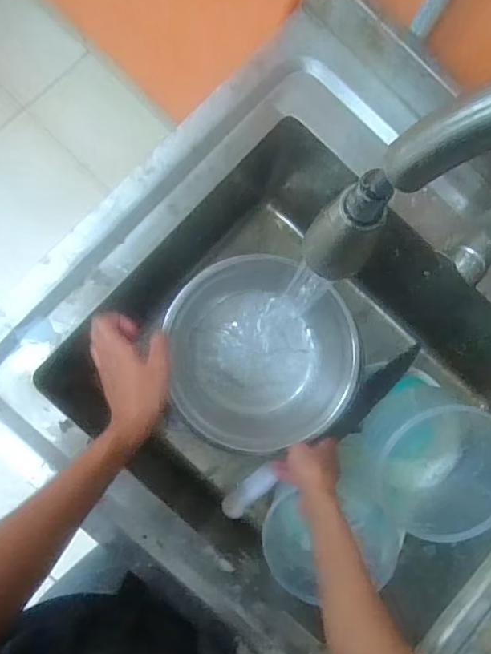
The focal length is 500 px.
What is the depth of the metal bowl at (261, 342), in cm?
62.6
